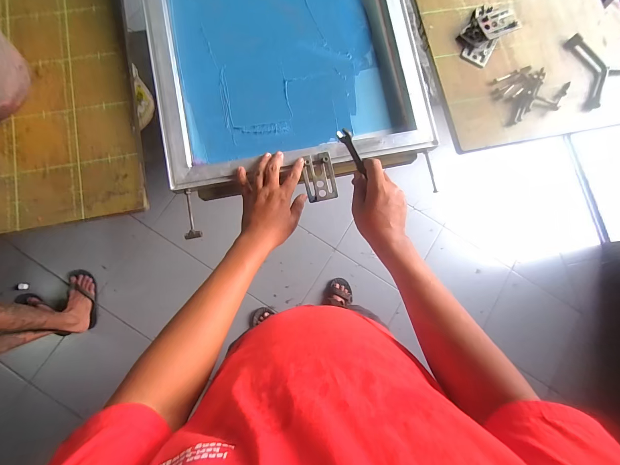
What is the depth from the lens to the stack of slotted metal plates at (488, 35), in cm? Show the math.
Edges: (510, 4), (460, 58)
Physical size across the line of sight ≈ 14.0 cm
Apparent size = √((510 − 460)² + (58 − 4)²) = 74 px
Focal length ≈ 290 px
Depth = focal length × physical size ÷ apparent size = 290 × 14.0 ÷ 74 = 54.9 cm
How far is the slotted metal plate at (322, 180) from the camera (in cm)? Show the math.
Edges: (314, 155), (324, 200)
Physical size across the line of sight ≈ 7.9 cm
Apparent size = √((324 − 314)² + (200 − 155)²) = 46 px
Depth = focal length × physical size ÷ apparent size = 290 × 7.9 ÷ 46 = 49.8 cm
